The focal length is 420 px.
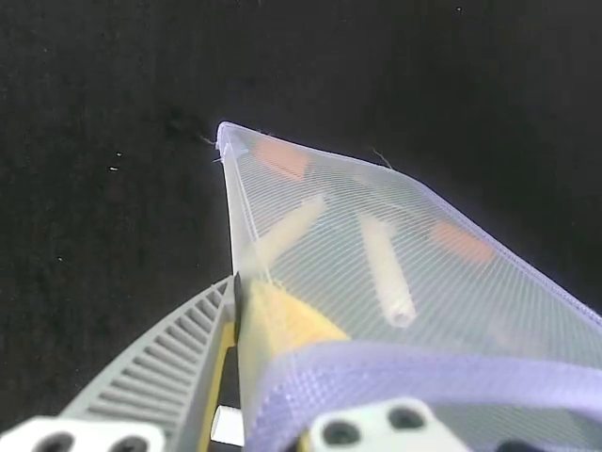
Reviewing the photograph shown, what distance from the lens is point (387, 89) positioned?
322mm

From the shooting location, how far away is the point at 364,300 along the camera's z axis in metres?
0.171

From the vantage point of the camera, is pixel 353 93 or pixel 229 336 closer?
pixel 229 336

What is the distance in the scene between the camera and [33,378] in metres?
0.270

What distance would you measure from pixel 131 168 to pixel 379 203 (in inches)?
6.61

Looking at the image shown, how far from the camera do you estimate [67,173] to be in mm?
282

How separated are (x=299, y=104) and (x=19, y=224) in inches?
8.02

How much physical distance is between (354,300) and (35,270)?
0.218m

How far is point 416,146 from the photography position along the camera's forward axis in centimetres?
32.1

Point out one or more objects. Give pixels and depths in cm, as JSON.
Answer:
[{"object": "pouch", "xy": [395, 245], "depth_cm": 21.3}]

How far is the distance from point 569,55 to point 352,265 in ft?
0.967

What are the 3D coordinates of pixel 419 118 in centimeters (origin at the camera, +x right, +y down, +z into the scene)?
(9.0, -7.9, 32.4)

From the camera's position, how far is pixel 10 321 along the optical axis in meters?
0.269

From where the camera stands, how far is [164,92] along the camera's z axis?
0.295m

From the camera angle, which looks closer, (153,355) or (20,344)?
(153,355)

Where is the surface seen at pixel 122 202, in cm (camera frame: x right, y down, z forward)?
(-11.9, -1.3, 28.5)

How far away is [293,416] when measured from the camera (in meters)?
0.085
